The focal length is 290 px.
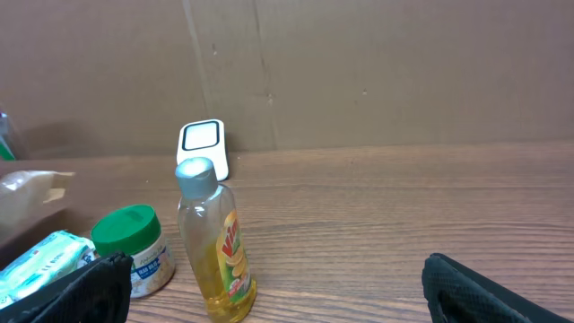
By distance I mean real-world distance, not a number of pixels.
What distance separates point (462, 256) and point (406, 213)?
0.295 feet

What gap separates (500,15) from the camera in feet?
1.546

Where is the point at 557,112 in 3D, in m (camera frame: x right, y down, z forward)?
(0.488, -0.085, 0.515)

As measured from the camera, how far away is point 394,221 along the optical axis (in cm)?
39.0

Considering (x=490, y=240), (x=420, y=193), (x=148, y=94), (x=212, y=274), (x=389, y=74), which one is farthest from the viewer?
(x=148, y=94)

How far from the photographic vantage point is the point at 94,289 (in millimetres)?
76

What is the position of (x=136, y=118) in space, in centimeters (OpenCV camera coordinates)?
(-36.1, -10.1, 70.8)

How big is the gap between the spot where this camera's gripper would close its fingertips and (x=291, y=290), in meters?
0.239

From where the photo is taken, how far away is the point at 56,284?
0.226ft

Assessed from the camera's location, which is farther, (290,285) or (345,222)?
(345,222)

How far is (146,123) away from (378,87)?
0.542m

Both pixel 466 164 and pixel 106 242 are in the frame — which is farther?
pixel 466 164

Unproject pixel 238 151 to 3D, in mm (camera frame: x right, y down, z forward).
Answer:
(-108, -21, 682)

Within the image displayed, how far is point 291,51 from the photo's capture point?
563 millimetres

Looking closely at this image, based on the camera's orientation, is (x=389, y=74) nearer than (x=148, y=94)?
Yes

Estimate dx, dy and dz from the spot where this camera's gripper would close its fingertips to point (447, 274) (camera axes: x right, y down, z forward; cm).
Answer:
(4.6, -0.3, -1.4)

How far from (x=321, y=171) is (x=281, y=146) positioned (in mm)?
149

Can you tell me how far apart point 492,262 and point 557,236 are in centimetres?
9.5

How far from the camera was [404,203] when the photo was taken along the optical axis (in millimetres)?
421

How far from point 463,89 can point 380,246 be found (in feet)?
1.192

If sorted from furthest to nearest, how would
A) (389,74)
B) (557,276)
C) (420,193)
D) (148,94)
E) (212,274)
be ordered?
(148,94) → (389,74) → (420,193) → (557,276) → (212,274)

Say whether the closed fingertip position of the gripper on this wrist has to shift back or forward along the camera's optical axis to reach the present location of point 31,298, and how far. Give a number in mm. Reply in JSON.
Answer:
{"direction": "back", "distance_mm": 31}

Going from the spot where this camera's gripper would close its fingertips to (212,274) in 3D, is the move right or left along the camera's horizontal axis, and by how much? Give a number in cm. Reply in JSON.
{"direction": "left", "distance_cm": 6.4}

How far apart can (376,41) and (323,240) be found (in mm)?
371

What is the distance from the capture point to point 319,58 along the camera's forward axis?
0.559 metres

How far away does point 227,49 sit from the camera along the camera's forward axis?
0.587 m

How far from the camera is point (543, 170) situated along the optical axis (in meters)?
0.451
